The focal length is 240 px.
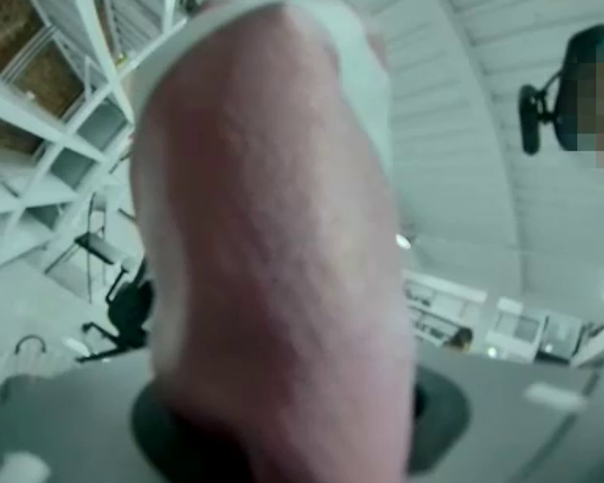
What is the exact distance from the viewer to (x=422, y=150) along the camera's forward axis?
7.056 feet

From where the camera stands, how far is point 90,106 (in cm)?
84.6

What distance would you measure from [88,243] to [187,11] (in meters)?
2.259

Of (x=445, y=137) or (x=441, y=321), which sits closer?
(x=445, y=137)

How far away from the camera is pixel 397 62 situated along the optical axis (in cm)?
144.3

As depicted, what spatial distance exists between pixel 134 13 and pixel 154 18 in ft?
0.809

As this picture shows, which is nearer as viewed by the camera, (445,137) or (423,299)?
(445,137)

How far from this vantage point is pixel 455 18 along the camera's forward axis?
877 millimetres

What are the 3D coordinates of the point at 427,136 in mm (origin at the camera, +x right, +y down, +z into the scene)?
(1187, -962, 1942)

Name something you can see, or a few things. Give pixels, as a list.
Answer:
- cloth (261,277)

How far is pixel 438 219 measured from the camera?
3028 millimetres

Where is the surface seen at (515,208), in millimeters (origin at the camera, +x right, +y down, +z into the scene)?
(2081, -258, 1858)

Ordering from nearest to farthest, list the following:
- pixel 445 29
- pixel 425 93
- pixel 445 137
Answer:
pixel 445 29
pixel 425 93
pixel 445 137

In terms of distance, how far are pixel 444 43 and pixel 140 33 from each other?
2.001 meters

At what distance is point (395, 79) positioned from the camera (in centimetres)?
159.8

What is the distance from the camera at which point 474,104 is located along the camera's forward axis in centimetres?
123.3

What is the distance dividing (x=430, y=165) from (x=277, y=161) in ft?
8.941

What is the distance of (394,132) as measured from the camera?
2.177 m
